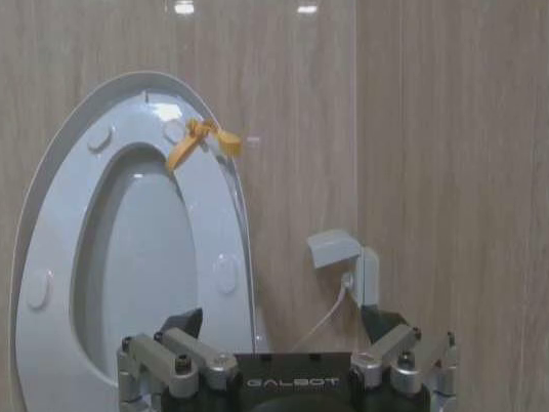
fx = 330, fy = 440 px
Quick one: depth of the spot at x=293, y=8?
Options: 35.0 inches | 59.0 inches | 20.8 inches | 12.3 inches
35.0 inches
Quick one: depth of the spot at x=235, y=106?
Options: 35.5 inches | 69.2 inches | 134.6 inches
35.5 inches
Quick one: depth of the spot at x=178, y=40?
Options: 34.4 inches | 50.0 inches
34.4 inches
